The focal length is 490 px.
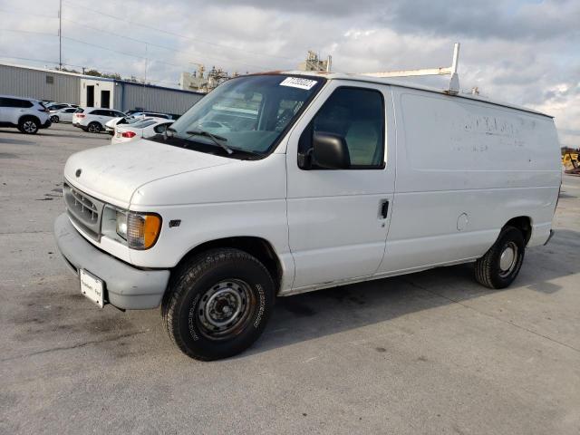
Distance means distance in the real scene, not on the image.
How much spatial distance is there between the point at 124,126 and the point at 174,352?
15.8m

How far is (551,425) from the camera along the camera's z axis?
315 cm

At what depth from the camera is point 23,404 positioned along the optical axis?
2.80m

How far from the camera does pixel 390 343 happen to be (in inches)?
160

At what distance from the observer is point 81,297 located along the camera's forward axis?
4.36 meters

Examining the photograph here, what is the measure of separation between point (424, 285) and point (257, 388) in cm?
310

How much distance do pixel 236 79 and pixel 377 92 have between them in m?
1.32

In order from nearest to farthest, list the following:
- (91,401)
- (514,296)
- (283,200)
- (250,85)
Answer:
(91,401) < (283,200) < (250,85) < (514,296)

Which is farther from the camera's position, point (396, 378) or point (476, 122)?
point (476, 122)

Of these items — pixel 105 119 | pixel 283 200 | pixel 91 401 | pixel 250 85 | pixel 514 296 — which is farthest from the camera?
pixel 105 119

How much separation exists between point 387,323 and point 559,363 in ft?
4.70

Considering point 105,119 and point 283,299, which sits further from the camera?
point 105,119

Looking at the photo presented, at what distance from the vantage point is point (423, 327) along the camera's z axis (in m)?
4.48

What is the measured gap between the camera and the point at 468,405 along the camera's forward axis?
326 cm

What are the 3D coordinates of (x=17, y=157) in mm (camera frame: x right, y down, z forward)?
(-7793, -1724, 13922)

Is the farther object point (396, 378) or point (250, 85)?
point (250, 85)

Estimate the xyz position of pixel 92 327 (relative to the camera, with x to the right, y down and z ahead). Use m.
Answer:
(-1.55, 0.87, 3.82)

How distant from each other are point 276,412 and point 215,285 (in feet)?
3.00

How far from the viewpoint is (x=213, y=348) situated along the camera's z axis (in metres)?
3.45

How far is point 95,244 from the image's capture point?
338 centimetres

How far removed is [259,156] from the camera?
3402mm

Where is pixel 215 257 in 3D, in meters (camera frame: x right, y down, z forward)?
(-0.50, 0.27, 3.26)

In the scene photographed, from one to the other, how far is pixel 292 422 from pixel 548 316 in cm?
352
